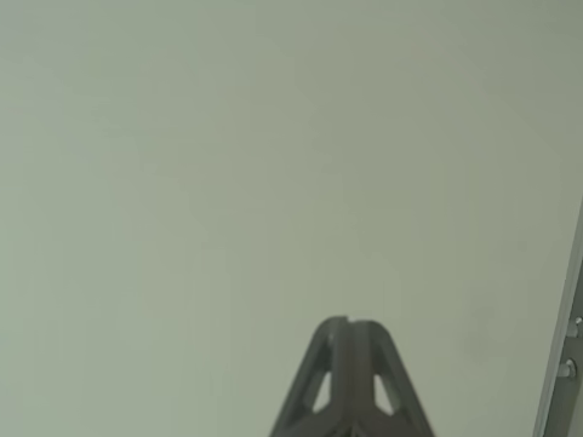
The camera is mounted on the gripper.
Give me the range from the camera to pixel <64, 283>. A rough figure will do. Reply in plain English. The depth of pixel <64, 283> is 35 in.
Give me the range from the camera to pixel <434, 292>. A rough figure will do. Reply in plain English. The depth of pixel <434, 292> is 35 in.
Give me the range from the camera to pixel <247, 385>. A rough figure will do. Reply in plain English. The depth of pixel <247, 385> is 38 in.
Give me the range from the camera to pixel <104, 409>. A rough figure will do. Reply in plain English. The depth of pixel <104, 409> is 38 in.
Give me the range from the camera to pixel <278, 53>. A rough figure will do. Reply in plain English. The depth of pixel <278, 53> is 30 in.
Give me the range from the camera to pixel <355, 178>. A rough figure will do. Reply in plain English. The depth of pixel <355, 178> is 33 in.
